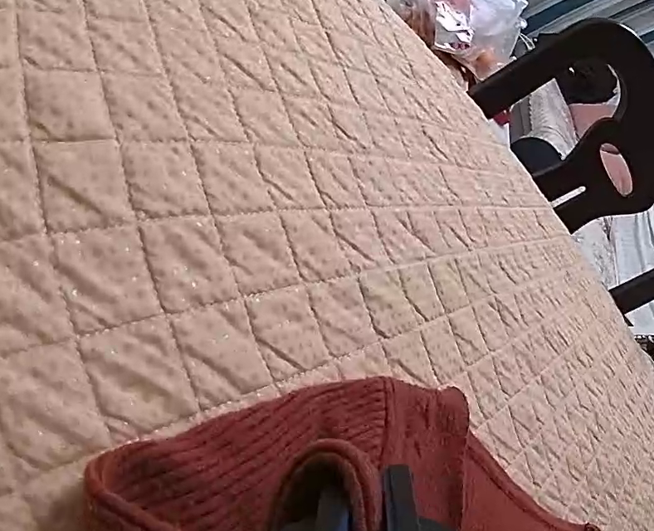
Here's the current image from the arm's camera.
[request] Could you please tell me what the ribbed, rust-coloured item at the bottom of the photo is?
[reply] It appears to be a knitted garment.
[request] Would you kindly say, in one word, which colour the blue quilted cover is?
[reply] Beige.
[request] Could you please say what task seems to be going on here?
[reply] Handling or folding a garment.
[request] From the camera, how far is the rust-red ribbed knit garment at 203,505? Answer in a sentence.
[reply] The image puts the rust-red ribbed knit garment at 203,505 at a depth of 11.3 cm.
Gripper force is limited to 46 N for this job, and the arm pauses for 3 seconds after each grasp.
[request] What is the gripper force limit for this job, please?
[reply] 46 N.
